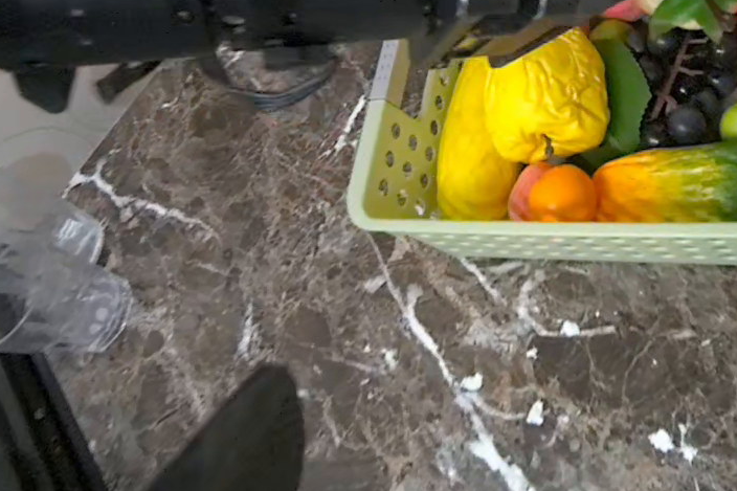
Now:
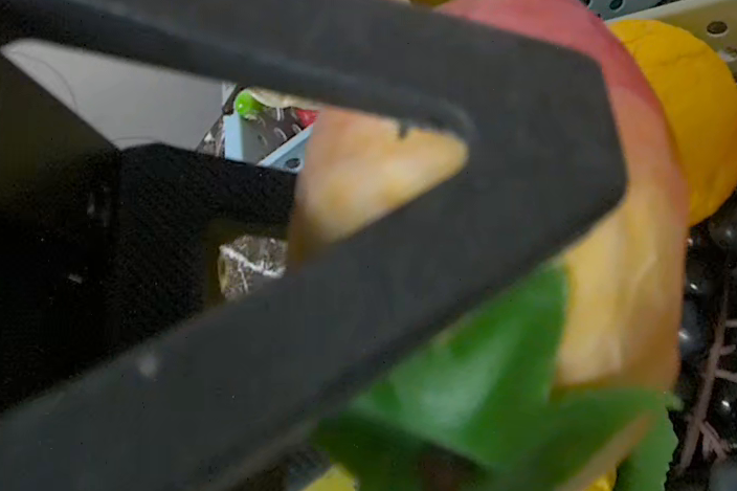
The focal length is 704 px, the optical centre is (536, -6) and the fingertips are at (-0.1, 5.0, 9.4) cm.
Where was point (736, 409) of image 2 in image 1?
[689, 89]
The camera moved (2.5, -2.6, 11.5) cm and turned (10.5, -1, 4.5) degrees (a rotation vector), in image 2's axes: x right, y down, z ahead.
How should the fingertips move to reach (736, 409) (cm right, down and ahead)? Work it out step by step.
Same point in image 1: (689, 89)
Lens distortion: small, but non-square pixels can throw off triangulation
Estimated depth ≈ 23.9 cm
Right of the camera ≈ 6.8 cm
Down from the camera ≈ 13.2 cm
From the fingertips = (right, down, depth) - fingertips = (6.8, 13.2, 23.9) - (-0.1, 5.0, 9.4) = (6.9, 8.2, 14.5) cm
Between the fingers? no
